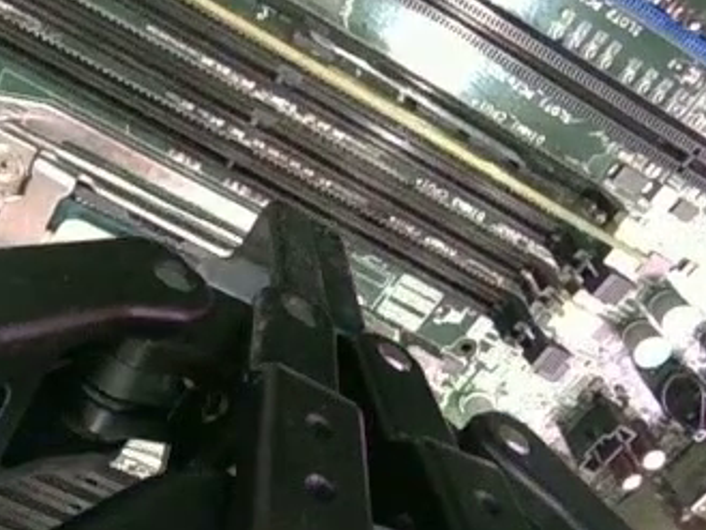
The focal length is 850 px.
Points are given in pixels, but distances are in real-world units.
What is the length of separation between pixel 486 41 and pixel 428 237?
45 millimetres

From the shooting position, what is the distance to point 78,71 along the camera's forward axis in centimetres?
16.8

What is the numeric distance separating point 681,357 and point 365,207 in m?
0.09

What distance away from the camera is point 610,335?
0.704 feet

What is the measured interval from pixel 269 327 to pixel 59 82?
3.48 inches

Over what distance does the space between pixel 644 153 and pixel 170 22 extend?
0.329 ft

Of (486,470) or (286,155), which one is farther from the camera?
(286,155)

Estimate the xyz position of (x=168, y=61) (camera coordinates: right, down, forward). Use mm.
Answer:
(-38, -42, 171)

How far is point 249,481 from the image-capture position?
80mm

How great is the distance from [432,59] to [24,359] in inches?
4.60

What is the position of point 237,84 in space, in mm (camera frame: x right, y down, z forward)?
(-24, -37, 175)

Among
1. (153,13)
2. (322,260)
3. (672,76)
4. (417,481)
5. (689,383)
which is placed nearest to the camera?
(417,481)

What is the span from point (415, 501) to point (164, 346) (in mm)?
35

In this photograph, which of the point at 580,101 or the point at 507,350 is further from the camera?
the point at 507,350

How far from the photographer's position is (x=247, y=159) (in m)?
0.18

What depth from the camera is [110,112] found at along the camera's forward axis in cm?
17.5

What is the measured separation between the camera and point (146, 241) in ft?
0.37

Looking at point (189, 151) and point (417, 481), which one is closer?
point (417, 481)

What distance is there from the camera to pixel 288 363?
0.10 meters

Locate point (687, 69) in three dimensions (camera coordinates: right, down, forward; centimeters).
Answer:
(6.8, -4.0, 18.6)

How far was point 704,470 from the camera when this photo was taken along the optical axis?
0.734 feet

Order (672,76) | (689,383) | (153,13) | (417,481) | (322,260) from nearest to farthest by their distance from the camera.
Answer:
(417,481)
(322,260)
(153,13)
(672,76)
(689,383)

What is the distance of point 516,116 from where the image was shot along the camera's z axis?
0.611ft
